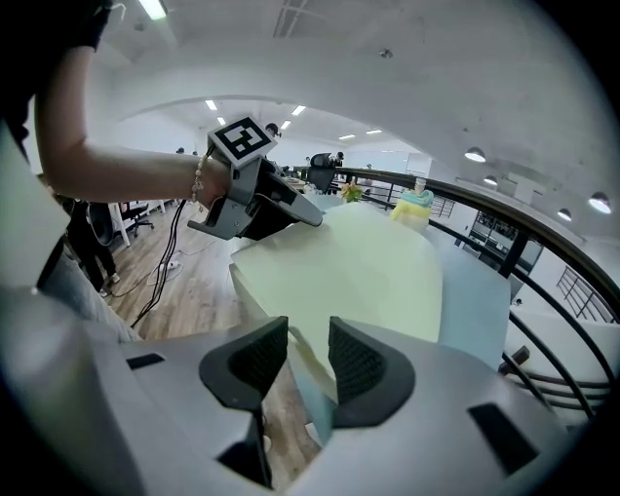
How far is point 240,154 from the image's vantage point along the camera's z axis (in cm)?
14.0

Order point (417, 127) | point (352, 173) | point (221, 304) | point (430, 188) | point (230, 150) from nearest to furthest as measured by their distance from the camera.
point (230, 150), point (430, 188), point (221, 304), point (352, 173), point (417, 127)

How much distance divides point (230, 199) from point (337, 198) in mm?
988

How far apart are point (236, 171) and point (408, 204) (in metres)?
0.42

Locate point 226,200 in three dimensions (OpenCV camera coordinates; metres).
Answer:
(-0.099, -0.056, 0.156)

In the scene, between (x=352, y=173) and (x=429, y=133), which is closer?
(x=352, y=173)

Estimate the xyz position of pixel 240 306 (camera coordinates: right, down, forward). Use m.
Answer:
(-0.537, 0.452, 1.030)

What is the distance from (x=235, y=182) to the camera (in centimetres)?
14.6

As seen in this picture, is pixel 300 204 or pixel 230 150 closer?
pixel 230 150

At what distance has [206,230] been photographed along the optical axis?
15.3 centimetres

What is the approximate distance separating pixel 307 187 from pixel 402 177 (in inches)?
35.51

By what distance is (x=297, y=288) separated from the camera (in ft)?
0.49

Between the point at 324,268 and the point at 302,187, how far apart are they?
79.61 inches

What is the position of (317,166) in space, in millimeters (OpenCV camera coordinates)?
(84, -949, 1568)

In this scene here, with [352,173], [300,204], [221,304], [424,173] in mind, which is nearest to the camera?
[300,204]

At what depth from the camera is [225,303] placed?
1.03 metres

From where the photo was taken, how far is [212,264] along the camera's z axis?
1422 millimetres

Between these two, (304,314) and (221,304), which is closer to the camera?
(304,314)

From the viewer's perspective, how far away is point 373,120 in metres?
2.34

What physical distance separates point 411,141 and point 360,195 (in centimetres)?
417.9

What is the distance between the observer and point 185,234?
1.95 metres

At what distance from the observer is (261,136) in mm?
150

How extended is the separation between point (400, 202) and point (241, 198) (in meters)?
0.42
